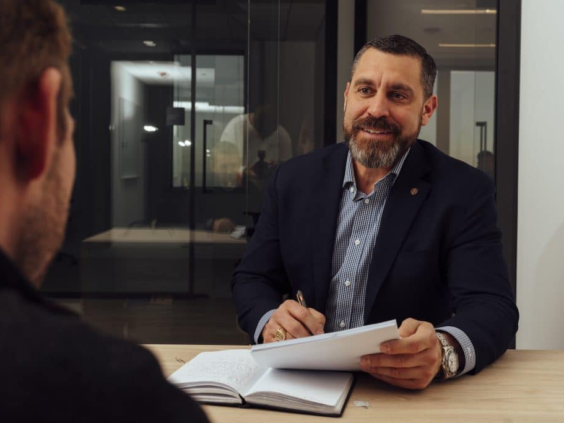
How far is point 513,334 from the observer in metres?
1.60

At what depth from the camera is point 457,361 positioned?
4.39 feet

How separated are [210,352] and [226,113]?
205 cm

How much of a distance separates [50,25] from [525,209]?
224 cm

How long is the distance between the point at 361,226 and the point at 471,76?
155 cm

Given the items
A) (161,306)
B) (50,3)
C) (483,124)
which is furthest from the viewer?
(161,306)

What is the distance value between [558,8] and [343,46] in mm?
1468

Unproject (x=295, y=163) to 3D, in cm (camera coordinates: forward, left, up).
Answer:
(200, -4, 15)

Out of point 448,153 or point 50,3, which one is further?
point 448,153

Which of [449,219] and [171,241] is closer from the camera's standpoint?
[449,219]

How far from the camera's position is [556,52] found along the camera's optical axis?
7.52ft

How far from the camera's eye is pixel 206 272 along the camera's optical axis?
3451mm

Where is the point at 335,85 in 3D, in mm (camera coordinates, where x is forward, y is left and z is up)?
(3487, -283, 671)

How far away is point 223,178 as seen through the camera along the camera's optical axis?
3.39 metres

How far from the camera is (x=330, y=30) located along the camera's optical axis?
352 centimetres

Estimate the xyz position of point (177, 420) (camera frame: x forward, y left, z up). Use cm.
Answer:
(45, 7, -14)

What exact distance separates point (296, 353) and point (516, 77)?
1.77 m

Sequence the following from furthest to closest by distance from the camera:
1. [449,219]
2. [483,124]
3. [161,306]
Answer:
[161,306] → [483,124] → [449,219]

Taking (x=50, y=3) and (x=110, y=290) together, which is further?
(x=110, y=290)

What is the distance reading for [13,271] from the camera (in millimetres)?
478

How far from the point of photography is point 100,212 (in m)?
3.44

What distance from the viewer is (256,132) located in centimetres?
339

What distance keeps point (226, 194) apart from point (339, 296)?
1.71 m
